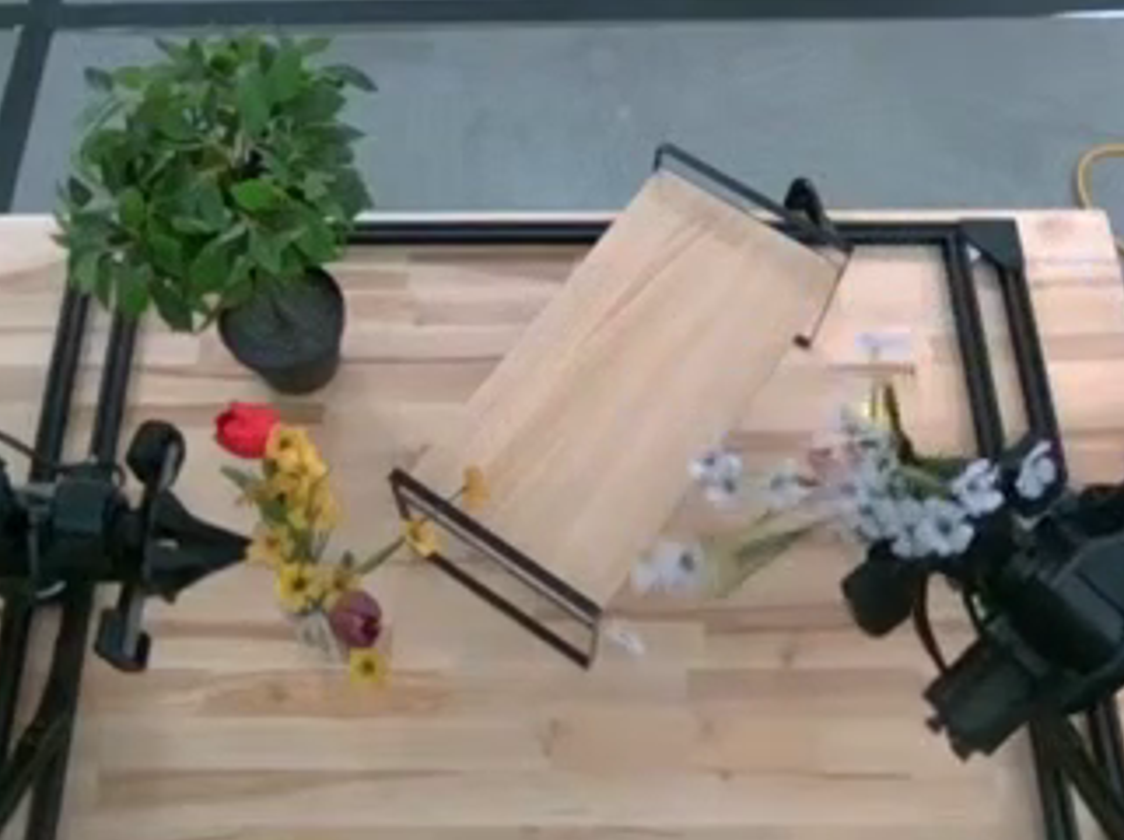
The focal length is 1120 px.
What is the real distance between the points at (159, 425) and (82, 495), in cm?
9.6
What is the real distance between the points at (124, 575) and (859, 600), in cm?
52.8
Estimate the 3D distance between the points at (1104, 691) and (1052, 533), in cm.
26.3
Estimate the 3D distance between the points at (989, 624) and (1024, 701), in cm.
5.7
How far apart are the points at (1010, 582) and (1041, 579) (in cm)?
7.9
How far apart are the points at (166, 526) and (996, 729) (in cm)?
59.1
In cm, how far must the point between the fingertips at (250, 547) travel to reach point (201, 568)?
4.2
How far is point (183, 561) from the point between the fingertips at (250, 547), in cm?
4.9
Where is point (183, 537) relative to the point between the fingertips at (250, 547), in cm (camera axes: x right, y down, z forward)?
-5.2, -0.7, 0.5
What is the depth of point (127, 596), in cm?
82.0
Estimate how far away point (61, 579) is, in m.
0.83
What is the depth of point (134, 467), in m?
0.85
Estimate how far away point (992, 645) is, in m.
0.72
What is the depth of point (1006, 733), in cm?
72.1
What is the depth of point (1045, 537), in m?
0.91
